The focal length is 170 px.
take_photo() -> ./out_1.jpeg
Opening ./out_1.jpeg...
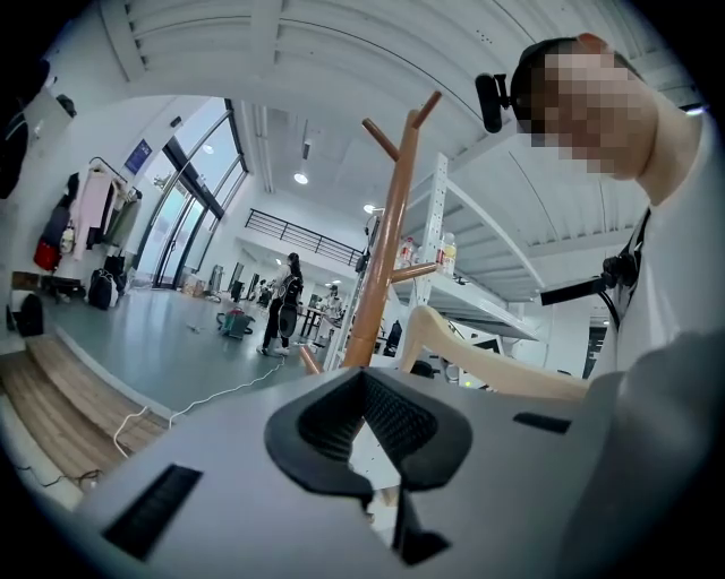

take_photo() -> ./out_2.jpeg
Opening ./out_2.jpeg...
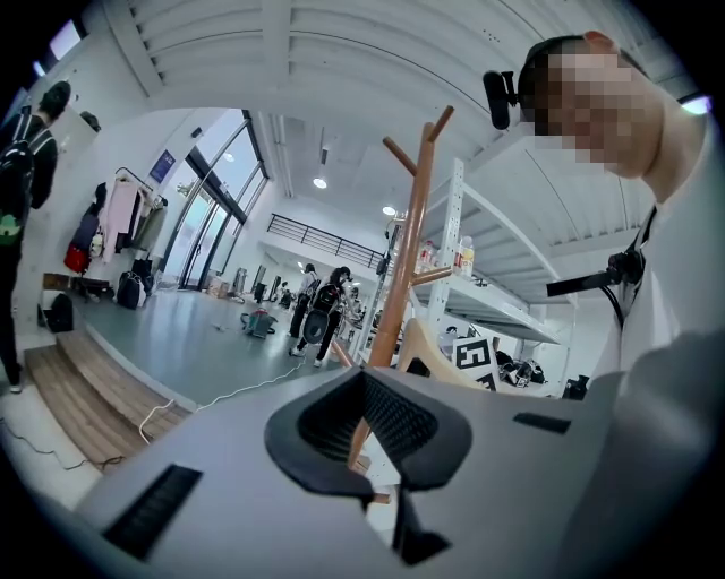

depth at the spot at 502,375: 0.9 metres
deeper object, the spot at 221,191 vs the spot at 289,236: the spot at 289,236
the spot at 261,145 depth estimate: 3.7 metres
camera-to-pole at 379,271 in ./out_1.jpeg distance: 0.2 metres
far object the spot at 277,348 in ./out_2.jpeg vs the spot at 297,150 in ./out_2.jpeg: the spot at 297,150 in ./out_2.jpeg
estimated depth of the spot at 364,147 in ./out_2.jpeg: 3.4 metres
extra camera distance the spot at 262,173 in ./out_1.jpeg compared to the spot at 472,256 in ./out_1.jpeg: 3.8 metres
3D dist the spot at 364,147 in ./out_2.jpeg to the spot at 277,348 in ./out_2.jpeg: 4.7 metres
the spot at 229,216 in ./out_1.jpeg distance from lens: 4.6 metres
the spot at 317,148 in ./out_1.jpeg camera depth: 3.7 metres
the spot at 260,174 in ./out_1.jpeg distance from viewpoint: 5.0 metres
